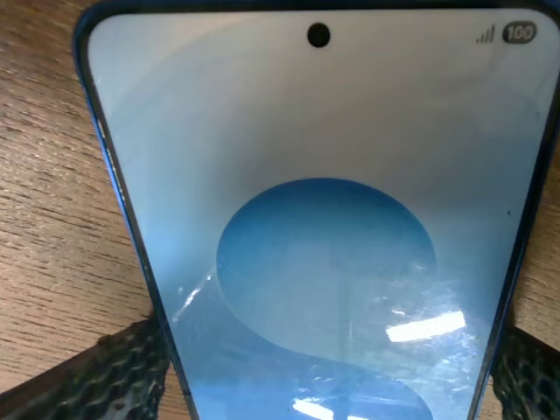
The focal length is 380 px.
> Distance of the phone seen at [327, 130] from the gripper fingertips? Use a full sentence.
The separation between the fingertips and the phone seen at [327, 130] measures 5.6 centimeters.
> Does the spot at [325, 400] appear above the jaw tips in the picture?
No.
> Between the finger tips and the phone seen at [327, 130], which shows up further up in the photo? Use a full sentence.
In the photo, the phone seen at [327, 130] appears further up.
